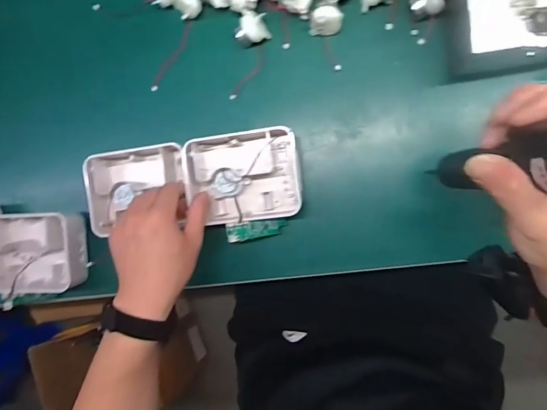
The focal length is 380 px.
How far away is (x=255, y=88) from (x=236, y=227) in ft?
0.559

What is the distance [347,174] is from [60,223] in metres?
0.355

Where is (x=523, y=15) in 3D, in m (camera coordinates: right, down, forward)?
(0.219, -0.166, 0.337)

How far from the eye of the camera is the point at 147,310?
0.381m

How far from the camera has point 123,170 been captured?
50.7 centimetres

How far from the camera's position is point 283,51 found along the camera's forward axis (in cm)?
45.2

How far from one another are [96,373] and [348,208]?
0.337 meters

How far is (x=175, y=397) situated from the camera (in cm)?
101.0

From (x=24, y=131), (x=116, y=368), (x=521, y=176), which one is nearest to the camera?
(x=521, y=176)

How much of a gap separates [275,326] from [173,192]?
0.901ft

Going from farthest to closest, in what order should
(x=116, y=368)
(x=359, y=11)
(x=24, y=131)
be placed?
(x=24, y=131), (x=359, y=11), (x=116, y=368)

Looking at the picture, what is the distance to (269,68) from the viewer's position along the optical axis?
45.9 centimetres

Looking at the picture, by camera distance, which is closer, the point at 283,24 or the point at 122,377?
the point at 122,377

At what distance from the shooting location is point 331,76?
447mm

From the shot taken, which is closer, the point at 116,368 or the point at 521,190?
the point at 521,190

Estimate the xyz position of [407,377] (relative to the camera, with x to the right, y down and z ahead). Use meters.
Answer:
(0.155, 0.200, 0.446)

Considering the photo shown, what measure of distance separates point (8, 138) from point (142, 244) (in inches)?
21.99

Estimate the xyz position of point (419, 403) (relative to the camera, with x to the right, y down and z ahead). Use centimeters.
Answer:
(14.4, 19.7, 38.1)

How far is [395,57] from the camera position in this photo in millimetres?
426

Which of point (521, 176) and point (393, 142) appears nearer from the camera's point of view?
point (521, 176)

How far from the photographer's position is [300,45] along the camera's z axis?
1.466 ft

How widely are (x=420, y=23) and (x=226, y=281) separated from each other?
1.221 feet

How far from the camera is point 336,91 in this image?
45.0 cm
